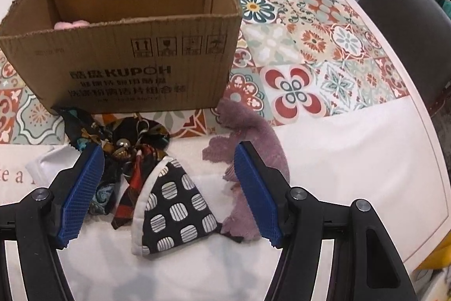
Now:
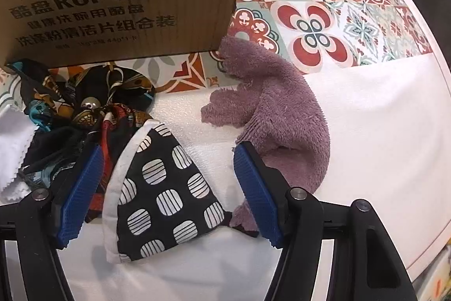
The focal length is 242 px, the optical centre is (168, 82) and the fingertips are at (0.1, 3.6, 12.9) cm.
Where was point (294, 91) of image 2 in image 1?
[265, 138]
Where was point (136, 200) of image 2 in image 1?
[156, 208]
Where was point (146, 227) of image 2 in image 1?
[162, 227]
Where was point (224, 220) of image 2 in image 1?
[216, 228]
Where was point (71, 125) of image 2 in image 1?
[110, 157]
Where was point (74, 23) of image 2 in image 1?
[115, 86]
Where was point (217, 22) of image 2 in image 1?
[215, 89]
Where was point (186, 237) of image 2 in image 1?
[189, 237]
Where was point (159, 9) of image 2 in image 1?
[176, 81]
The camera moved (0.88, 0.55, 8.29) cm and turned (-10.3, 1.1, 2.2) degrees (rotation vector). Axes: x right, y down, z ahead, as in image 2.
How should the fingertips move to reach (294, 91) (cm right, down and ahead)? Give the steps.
Same point in image 1: (265, 138)
Lens distortion: too large to triangulate
Estimated depth ≈ 14.3 cm
Right of the camera ≈ 8.3 cm
Down from the camera ≈ 0.6 cm
From the fingertips = (right, down, depth) − fingertips = (8.3, 0.6, 14.3) − (0.1, 3.6, 12.9) = (8.2, -3.0, 1.4) cm
Between the fingers? no
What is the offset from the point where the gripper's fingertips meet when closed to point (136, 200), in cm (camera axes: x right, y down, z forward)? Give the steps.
Same point in image 1: (156, 208)
Lens distortion: too large to triangulate
Estimated depth ≈ 13.9 cm
Right of the camera ≈ -2.0 cm
Down from the camera ≈ 7.5 cm
From the fingertips = (right, down, depth) − fingertips = (-2.0, 7.5, 13.9) − (0.1, 3.6, 12.9) = (-2.1, 3.9, 1.0) cm
Between the fingers? no
